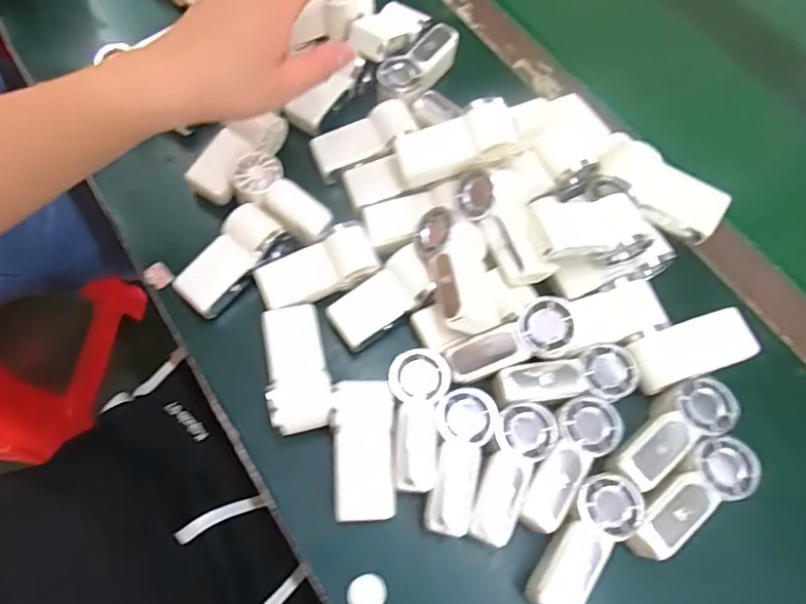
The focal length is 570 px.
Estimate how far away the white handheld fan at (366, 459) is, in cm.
40.3
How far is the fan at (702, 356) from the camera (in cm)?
42.8
